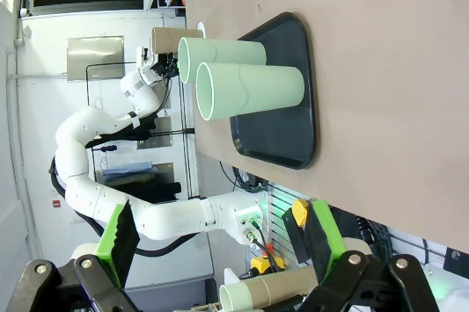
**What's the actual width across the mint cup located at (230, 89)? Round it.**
3 inches

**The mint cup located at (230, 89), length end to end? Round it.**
7 inches

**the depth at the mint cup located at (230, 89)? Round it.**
18 inches

